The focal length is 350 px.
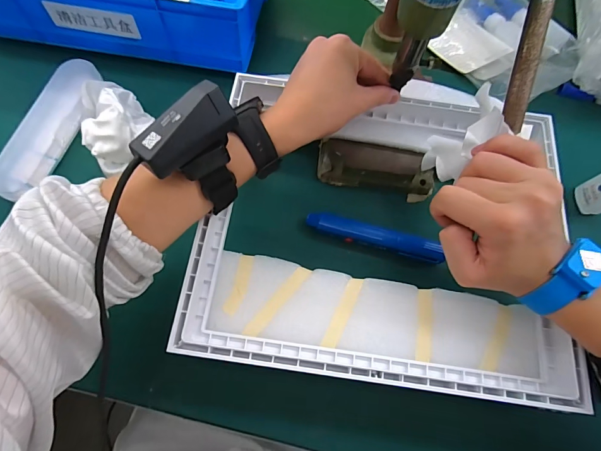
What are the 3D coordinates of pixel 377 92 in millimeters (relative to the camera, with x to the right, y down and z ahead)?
(71, -123, 326)

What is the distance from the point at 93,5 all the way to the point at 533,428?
0.614 metres

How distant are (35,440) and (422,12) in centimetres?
38.3

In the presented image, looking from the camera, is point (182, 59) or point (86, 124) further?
point (182, 59)

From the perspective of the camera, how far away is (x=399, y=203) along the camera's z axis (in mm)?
390

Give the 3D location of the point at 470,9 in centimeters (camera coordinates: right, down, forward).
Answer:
(22.9, -29.1, 47.6)

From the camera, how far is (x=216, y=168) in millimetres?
260

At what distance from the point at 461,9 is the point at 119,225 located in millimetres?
508

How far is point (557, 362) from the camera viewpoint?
291 millimetres

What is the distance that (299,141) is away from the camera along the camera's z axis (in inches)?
11.71

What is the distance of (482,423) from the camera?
34.3cm

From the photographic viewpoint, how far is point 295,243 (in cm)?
36.3

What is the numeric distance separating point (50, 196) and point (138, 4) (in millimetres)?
252

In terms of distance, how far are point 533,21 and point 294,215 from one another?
0.251m

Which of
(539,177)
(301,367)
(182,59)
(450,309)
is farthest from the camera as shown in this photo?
(182,59)

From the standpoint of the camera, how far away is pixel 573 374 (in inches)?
10.87

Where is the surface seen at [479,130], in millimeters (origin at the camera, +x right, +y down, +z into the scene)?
(143, -76, 282)

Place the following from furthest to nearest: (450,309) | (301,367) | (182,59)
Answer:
(182,59)
(450,309)
(301,367)

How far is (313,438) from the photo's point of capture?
0.996ft

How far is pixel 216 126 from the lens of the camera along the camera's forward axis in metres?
0.239

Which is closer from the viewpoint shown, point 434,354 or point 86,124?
point 434,354

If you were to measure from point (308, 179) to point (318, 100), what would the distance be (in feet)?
0.379

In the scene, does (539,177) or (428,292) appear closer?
(539,177)
